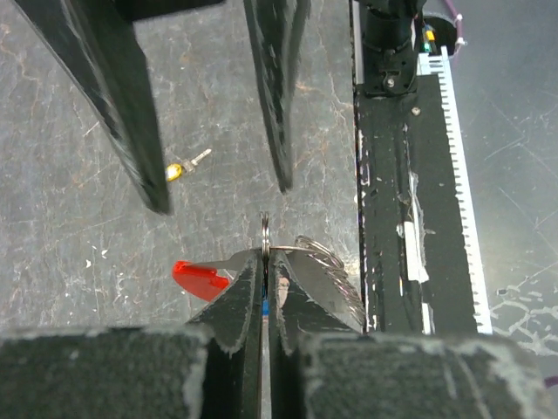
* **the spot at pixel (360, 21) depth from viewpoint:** 54 centimetres
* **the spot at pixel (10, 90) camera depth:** 64 centimetres
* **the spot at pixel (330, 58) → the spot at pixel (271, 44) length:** 50 centimetres
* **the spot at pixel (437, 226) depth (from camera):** 44 centimetres
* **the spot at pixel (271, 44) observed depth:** 10 centimetres
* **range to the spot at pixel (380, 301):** 42 centimetres
